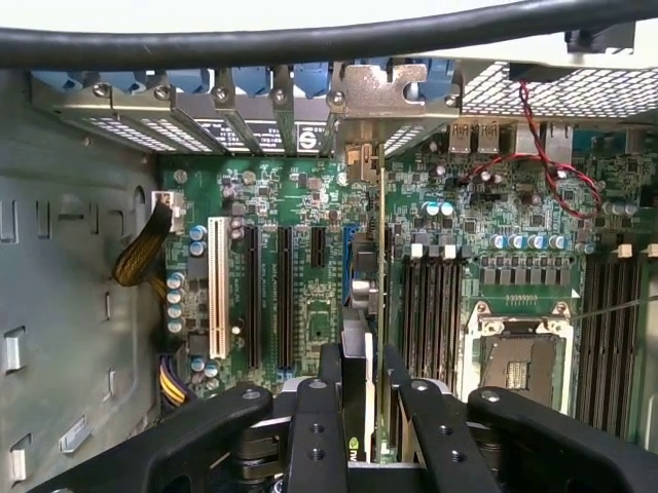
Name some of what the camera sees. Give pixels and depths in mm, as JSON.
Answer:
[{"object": "gpu", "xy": [357, 334], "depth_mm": 145}, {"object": "green motherboard", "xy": [298, 196], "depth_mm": 254}]

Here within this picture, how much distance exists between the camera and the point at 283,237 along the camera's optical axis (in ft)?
0.806

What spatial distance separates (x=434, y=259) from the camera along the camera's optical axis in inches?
9.71

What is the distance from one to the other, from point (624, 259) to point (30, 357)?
31.7 cm

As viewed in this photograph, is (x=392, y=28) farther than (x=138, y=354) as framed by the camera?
No

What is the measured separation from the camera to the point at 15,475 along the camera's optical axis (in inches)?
5.27

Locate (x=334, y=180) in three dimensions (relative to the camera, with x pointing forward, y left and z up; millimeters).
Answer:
(254, -4, 45)

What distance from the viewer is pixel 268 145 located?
0.218 metres

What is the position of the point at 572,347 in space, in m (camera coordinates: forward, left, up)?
(0.272, -0.166, -0.066)

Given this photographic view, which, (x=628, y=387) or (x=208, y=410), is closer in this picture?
(x=208, y=410)

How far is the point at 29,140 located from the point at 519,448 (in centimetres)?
17.5

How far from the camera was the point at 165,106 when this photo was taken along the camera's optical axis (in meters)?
0.139

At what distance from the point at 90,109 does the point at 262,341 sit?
0.540 feet

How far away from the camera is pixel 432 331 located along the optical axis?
0.865ft

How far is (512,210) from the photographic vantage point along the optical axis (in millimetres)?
262

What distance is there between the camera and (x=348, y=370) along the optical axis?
0.135 meters

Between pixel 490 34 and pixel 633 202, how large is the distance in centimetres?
24.9

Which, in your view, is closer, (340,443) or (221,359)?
(340,443)
